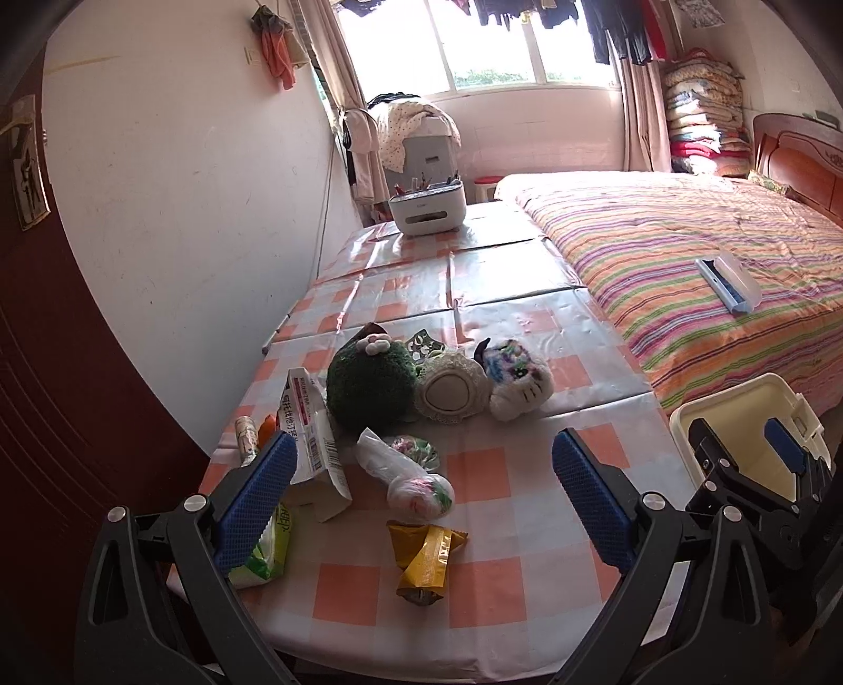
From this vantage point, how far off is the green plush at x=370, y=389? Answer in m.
0.297

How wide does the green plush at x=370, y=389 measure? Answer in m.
0.101

